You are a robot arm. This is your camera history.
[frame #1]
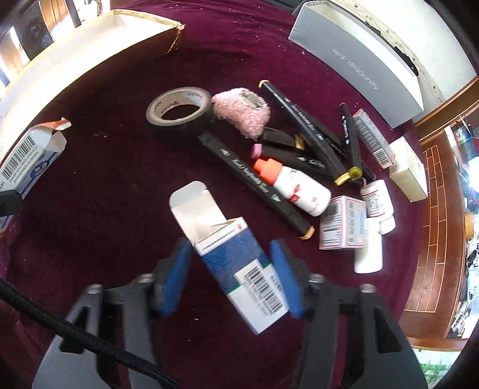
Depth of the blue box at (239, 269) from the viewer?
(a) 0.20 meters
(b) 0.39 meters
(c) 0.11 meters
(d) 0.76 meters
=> c
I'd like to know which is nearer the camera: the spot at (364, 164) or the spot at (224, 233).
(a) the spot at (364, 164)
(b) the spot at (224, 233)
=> b
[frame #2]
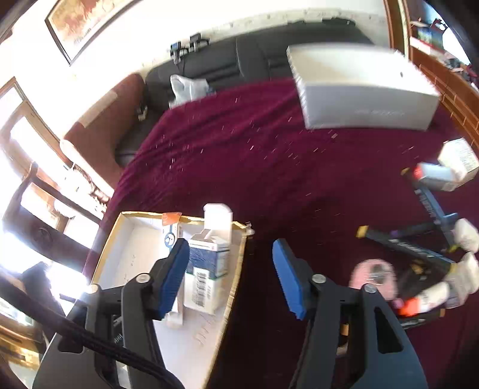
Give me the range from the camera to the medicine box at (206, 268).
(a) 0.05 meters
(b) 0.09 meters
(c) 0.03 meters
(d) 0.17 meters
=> d
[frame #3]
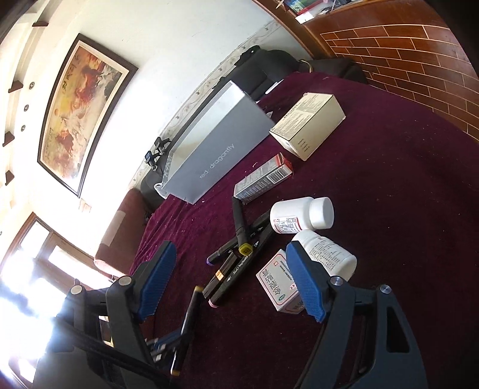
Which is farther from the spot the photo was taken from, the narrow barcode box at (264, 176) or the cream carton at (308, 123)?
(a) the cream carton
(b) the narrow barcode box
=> b
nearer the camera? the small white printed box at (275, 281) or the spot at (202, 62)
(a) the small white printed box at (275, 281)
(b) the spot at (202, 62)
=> a
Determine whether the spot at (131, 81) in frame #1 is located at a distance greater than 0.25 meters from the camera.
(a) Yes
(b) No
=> b
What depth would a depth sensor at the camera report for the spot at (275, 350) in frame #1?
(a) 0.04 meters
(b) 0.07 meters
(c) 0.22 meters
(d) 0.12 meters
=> d
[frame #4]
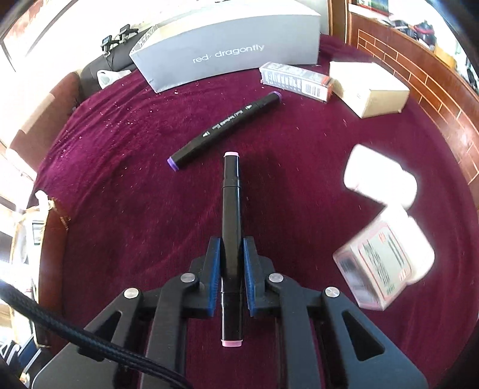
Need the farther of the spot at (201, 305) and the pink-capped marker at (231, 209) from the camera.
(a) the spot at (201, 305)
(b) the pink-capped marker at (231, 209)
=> b
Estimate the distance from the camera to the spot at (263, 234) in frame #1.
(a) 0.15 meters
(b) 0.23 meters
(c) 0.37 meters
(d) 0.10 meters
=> a
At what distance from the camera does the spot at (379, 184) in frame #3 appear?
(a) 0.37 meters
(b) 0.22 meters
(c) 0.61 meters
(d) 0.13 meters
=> d
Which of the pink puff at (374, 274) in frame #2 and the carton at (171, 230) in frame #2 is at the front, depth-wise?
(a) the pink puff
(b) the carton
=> a
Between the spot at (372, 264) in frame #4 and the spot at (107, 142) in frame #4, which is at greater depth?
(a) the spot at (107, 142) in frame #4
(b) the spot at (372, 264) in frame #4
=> a
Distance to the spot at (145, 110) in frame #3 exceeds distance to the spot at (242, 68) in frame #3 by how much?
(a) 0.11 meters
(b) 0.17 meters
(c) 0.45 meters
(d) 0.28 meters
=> d
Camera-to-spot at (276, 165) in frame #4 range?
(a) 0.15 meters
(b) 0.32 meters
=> a
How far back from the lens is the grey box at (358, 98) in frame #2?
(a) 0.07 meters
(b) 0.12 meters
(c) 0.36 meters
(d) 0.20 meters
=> d
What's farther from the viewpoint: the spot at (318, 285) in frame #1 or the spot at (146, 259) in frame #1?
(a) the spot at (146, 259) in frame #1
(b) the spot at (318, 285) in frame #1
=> a
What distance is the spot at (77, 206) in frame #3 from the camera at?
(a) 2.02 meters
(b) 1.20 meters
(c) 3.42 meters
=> a
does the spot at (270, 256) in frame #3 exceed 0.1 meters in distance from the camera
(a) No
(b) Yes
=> b
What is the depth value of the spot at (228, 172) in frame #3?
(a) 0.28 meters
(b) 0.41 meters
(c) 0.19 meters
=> b
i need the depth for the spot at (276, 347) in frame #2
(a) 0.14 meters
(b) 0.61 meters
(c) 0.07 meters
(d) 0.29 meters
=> a
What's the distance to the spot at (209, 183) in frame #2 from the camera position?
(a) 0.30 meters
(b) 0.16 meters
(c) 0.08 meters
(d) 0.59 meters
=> a
